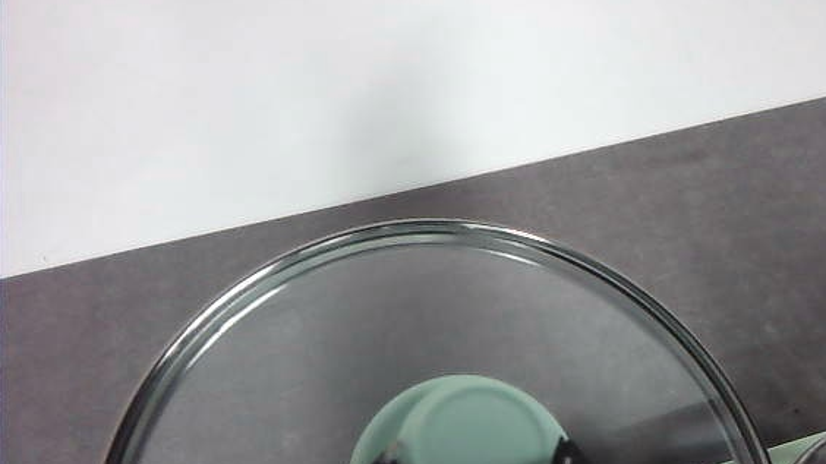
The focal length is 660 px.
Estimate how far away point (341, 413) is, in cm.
50.0
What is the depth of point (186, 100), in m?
0.460
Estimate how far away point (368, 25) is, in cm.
45.5
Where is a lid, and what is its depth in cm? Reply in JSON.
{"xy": [325, 352], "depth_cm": 49.4}
